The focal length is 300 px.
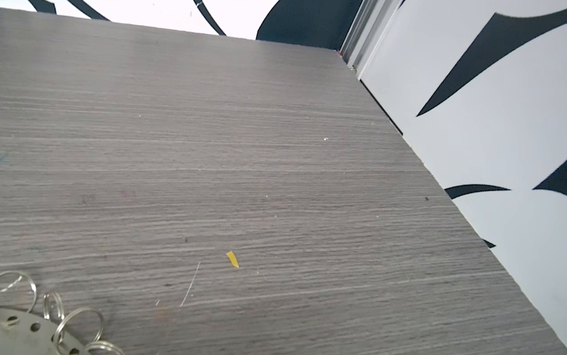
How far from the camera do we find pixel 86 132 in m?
0.208

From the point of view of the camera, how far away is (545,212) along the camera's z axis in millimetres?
314

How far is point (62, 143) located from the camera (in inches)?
7.62

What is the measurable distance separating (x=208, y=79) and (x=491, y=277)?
29.0 centimetres

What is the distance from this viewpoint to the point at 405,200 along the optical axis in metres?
0.287

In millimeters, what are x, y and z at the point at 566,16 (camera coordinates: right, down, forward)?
(218, -118, 312)

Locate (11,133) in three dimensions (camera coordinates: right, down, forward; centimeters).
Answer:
(-19.8, -3.2, 18.3)

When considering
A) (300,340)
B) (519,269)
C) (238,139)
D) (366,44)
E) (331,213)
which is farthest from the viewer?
(366,44)

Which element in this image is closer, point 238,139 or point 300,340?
point 300,340

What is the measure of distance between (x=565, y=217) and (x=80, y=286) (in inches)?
14.51

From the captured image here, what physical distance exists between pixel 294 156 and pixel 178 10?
262 mm

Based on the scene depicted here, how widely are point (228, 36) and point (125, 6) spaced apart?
135 millimetres

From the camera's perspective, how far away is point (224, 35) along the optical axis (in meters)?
0.428

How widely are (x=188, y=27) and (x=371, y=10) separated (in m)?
0.254

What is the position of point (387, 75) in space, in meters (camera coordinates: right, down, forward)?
(0.138, -0.132, 0.480)

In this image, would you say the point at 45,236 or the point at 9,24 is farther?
the point at 9,24

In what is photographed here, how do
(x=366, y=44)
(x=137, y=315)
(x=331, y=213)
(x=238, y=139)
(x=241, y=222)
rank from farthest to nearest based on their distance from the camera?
(x=366, y=44) → (x=238, y=139) → (x=331, y=213) → (x=241, y=222) → (x=137, y=315)

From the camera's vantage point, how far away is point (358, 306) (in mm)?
195

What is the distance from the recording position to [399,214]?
27.1 cm

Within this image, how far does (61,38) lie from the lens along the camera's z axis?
0.279 metres

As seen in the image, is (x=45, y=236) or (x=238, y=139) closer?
(x=45, y=236)

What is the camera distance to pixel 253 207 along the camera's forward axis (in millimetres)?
218

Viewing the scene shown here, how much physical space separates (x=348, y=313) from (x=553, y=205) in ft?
0.731
